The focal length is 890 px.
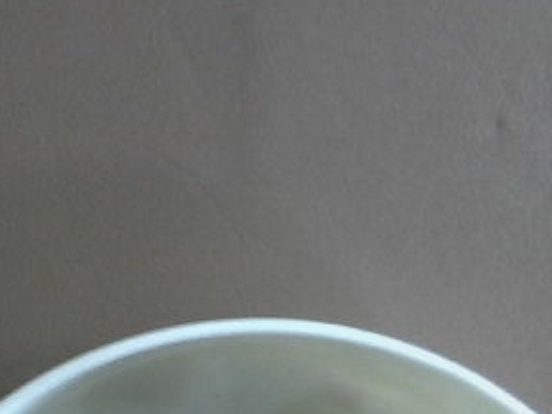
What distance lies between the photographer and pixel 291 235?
0.17m

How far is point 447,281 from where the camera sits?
17.7cm

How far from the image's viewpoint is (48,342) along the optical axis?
16.7cm

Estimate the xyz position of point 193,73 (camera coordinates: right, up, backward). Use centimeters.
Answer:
(-1.6, 2.6, -16.9)

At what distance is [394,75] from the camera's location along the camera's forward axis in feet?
0.57

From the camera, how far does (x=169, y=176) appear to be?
0.554 ft

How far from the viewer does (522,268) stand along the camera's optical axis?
0.18 m

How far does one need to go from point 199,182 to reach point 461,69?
0.06 metres

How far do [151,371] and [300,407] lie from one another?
0.094 feet

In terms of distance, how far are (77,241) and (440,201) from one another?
0.07 meters

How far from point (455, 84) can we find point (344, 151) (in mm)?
25

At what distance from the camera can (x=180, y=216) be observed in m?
0.17

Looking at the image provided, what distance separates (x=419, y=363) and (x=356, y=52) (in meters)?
0.06

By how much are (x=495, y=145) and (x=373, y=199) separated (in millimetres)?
26

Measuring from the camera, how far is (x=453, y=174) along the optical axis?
177mm

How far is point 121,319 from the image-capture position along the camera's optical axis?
16.8 centimetres

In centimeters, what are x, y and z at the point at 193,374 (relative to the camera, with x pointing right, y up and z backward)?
(-1.5, -3.1, -16.7)

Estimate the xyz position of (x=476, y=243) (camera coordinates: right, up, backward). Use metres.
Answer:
(0.038, -0.007, -0.178)
